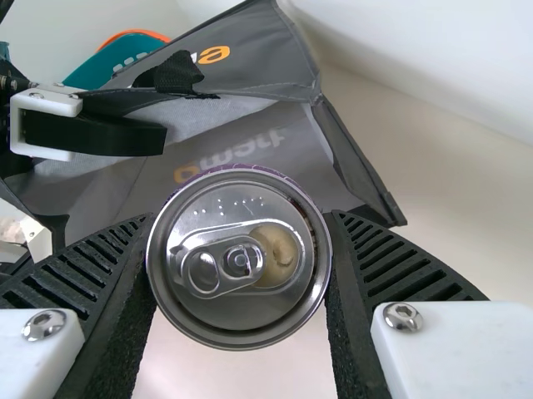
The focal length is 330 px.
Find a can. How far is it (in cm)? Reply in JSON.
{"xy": [239, 248], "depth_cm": 9.3}
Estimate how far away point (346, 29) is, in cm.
45.9
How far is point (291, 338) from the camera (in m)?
0.371
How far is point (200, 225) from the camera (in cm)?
9.8
